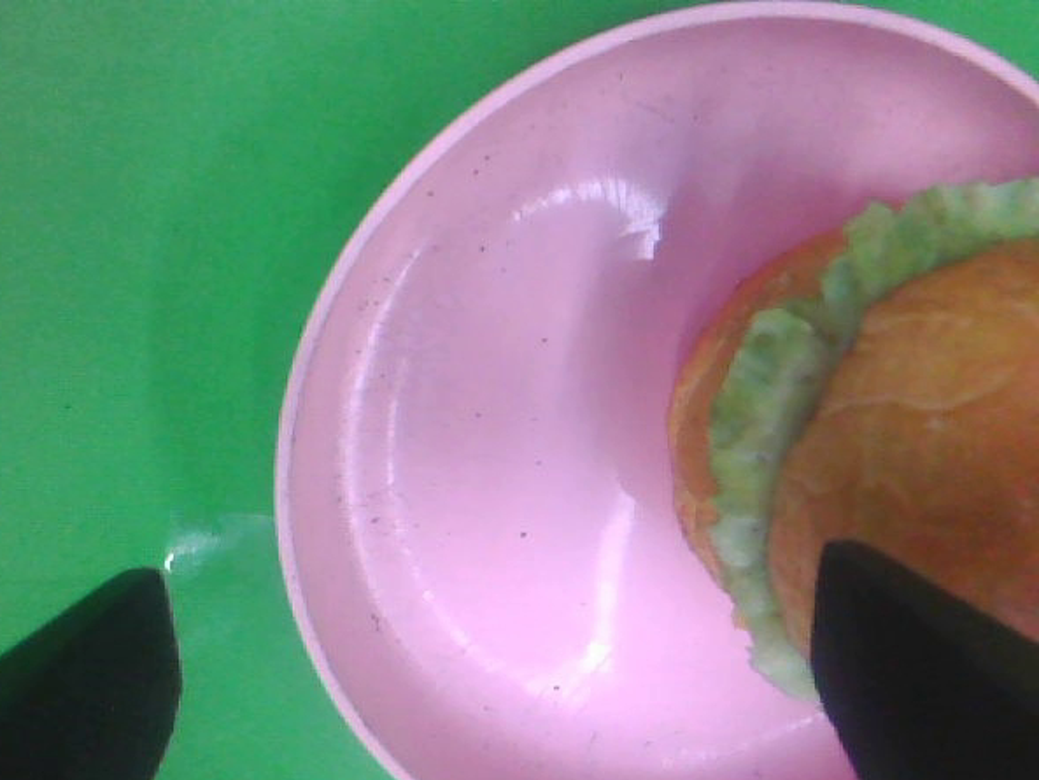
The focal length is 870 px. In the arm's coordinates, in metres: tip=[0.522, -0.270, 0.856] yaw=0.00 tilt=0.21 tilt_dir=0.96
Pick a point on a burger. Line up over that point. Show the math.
Burger: at (857, 393)
Where the gripper would land: (424, 446)
Offset right in the image: about 0.070 m
Offset up in the image: about 0.024 m
Image right, in the arm's axes = (cos(yaw), sin(yaw)) = (cos(0.00), sin(0.00)) = (1.000, 0.000)
Image up, in the arm's axes = (-sin(yaw), cos(yaw)) = (0.000, 1.000)
Move = offset right * image right + offset up * image up = 0.070 * (1.000, 0.000) + 0.024 * (0.000, 1.000) = (0.070, 0.024) m
Goal = tip + move = (0.522, -0.270) + (0.070, 0.024) = (0.592, -0.246) m
Distance to move = sqrt(0.070^2 + 0.024^2) = 0.074 m
Lined up to begin with (within 0.02 m)? 0.074 >= 0.02, so no
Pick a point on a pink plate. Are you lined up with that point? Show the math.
Pink plate: at (519, 631)
Where the gripper would land: (424, 446)
Offset right in the image: about 0.025 m
Offset up in the image: about -0.050 m
Image right, in the arm's axes = (cos(yaw), sin(yaw)) = (cos(0.00), sin(0.00)) = (1.000, 0.000)
Image up, in the arm's axes = (-sin(yaw), cos(yaw)) = (0.000, 1.000)
Move = offset right * image right + offset up * image up = 0.025 * (1.000, 0.000) + (-0.050) * (0.000, 1.000) = (0.025, -0.050) m
Goal = tip + move = (0.522, -0.270) + (0.025, -0.050) = (0.547, -0.320) m
Distance to move = sqrt(0.025^2 + (-0.050)^2) = 0.056 m
Lined up (within 0.02 m)? 0.056 >= 0.02, so no
